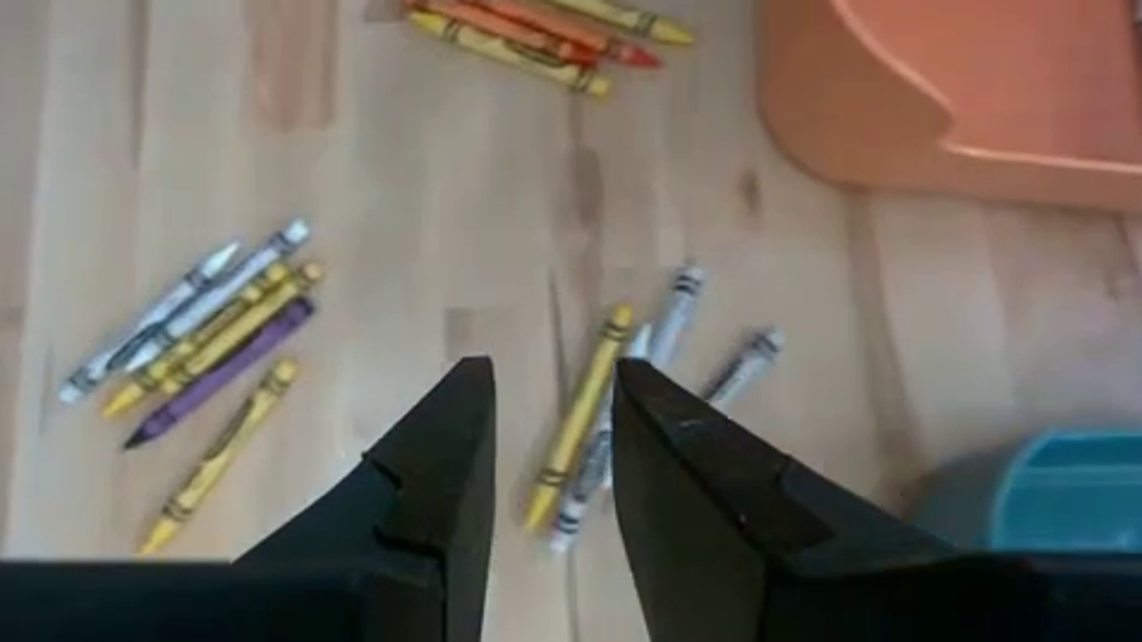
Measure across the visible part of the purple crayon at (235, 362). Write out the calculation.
Actual size ≈ 9.4 cm
Endpoints: (126, 450), (311, 302)
Size in pixels = √((311 - 126)² + (450 - 302)²) = 237 px
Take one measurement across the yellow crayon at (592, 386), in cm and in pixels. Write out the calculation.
Actual size ≈ 9.2 cm
Endpoints: (531, 527), (628, 306)
Size in pixels = √((628 - 531)² + (527 - 306)²) = 241 px
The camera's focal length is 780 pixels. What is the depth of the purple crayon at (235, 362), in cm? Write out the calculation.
Distance from the camera = focal length · actual size / size in pixels = 780 · 9.4 / 237 = 30.9 cm
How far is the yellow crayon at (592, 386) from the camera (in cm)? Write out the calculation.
Distance from the camera = focal length · actual size / size in pixels = 780 · 9.2 / 241 = 29.8 cm
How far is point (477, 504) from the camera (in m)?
0.08
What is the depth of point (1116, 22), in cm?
32.2
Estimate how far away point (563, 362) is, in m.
0.31
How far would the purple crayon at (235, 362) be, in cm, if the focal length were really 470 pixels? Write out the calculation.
Distance from the camera = focal length · actual size / size in pixels = 470 · 9.4 / 237 = 18.6 cm
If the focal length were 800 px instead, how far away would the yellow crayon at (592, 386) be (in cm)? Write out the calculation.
Distance from the camera = focal length · actual size / size in pixels = 800 · 9.2 / 241 = 30.5 cm
